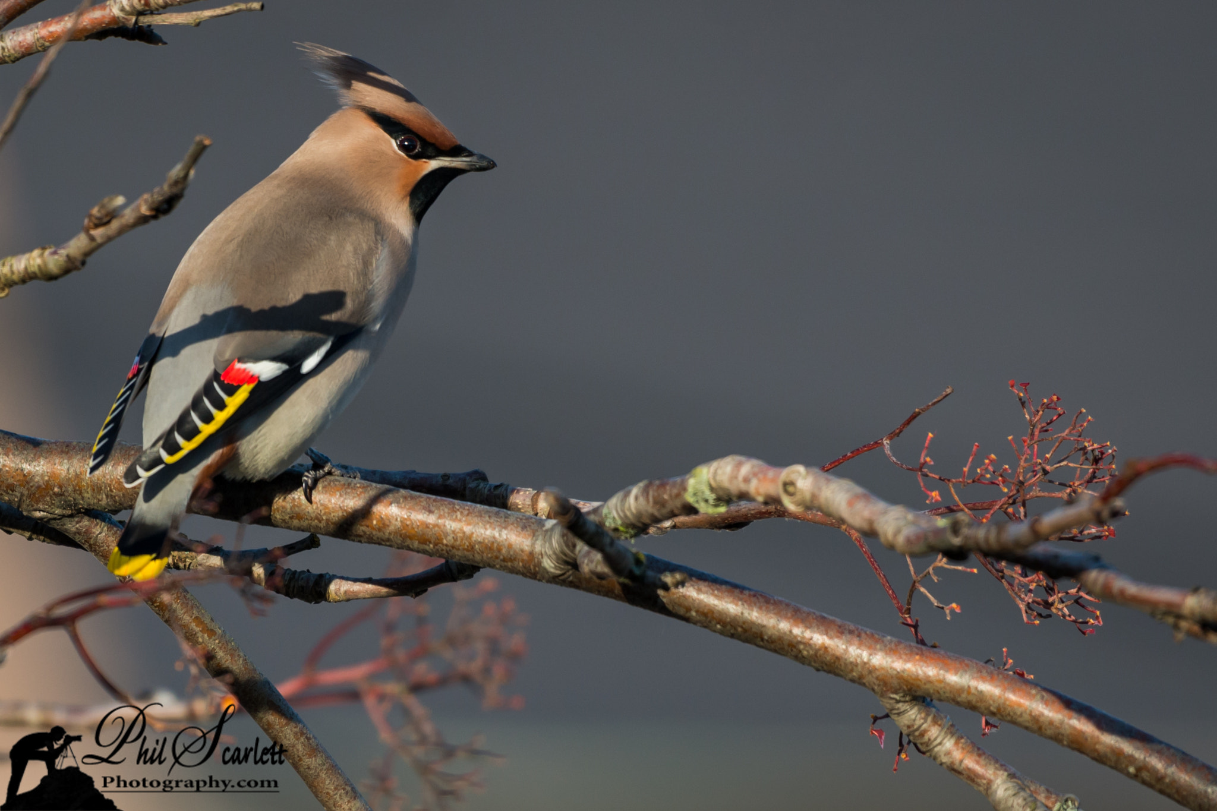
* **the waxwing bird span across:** 59 millimetres
